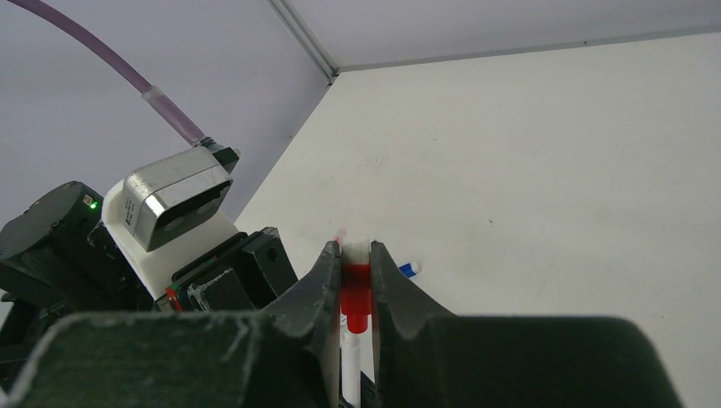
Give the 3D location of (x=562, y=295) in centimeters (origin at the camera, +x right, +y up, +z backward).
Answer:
(19.0, -8.3, -34.4)

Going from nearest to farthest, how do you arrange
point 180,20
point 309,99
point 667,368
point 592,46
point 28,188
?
point 667,368 < point 592,46 < point 28,188 < point 180,20 < point 309,99

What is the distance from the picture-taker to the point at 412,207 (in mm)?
500

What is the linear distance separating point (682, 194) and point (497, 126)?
0.726 ft

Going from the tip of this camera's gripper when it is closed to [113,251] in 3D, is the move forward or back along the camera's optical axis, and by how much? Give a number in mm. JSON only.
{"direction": "forward", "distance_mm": 61}

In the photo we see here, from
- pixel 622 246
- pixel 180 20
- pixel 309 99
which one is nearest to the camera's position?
pixel 622 246

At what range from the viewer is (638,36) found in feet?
1.50

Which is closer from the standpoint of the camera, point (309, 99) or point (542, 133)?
point (542, 133)

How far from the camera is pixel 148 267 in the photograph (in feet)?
0.59

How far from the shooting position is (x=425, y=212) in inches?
19.04

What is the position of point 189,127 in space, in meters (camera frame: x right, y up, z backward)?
(-0.090, 0.042, -0.192)

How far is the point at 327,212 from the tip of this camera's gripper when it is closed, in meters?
0.44

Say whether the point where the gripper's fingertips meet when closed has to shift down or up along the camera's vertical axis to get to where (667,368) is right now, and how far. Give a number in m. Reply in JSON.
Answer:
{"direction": "down", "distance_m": 0.105}

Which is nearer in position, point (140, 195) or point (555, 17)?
point (140, 195)

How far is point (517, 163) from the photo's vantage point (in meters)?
0.45

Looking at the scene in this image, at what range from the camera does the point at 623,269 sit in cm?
32.9

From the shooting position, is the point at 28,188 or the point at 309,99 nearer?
the point at 28,188

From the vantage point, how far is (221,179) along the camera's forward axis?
0.569 ft

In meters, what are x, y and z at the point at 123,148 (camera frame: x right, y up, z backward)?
(-0.417, 0.103, -0.639)

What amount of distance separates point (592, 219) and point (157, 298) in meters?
0.38

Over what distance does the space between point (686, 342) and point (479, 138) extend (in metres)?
0.31

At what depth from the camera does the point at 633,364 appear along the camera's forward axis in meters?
0.03

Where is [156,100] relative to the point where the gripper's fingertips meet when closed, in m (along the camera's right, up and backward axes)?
(-0.104, 0.073, -0.038)

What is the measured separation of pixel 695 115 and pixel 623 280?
7.79 inches

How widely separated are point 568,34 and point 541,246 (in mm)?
324

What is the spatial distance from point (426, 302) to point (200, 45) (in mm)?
761

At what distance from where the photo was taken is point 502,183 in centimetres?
44.8
